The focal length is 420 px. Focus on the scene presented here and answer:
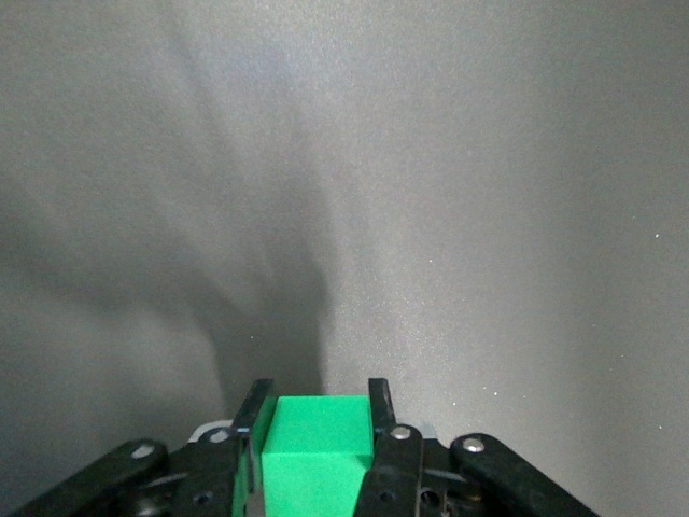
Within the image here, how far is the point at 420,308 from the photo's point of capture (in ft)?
0.646

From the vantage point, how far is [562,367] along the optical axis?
220mm

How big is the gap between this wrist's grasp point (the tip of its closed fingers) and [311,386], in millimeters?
34

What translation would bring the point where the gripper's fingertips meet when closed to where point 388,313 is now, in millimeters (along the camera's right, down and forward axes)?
(29, -39, 31)

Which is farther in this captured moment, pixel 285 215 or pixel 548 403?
pixel 548 403

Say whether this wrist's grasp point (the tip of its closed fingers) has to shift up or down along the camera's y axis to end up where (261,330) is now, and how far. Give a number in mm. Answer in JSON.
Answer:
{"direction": "up", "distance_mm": 32}

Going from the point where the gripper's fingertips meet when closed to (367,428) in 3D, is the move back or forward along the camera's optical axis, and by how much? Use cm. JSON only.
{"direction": "back", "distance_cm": 3.1}

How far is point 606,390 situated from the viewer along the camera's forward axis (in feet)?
0.749

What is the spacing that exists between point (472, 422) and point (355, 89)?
17.4cm

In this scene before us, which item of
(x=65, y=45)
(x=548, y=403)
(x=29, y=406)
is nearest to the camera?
(x=65, y=45)

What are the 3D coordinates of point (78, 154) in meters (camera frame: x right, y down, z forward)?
(-0.102, -0.041, 0.156)

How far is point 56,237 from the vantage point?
0.532ft

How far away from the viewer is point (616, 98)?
0.187 meters

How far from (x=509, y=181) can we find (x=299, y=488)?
0.151 metres

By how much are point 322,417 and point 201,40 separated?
143mm

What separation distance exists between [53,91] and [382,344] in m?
0.166

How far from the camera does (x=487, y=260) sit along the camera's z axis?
0.197m

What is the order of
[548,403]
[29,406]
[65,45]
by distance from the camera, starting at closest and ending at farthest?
1. [65,45]
2. [29,406]
3. [548,403]

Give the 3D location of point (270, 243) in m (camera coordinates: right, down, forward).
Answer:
(-0.033, -0.008, 0.177)

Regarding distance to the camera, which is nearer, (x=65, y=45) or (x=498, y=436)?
(x=65, y=45)

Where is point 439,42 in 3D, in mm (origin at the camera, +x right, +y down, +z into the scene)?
(37, -90, 168)

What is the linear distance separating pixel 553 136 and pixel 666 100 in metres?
0.058

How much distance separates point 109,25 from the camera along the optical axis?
148mm

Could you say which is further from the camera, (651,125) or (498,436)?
(498,436)

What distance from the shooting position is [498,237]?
0.639 feet

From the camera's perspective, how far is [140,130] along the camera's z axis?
158mm

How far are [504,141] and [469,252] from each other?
0.051 metres
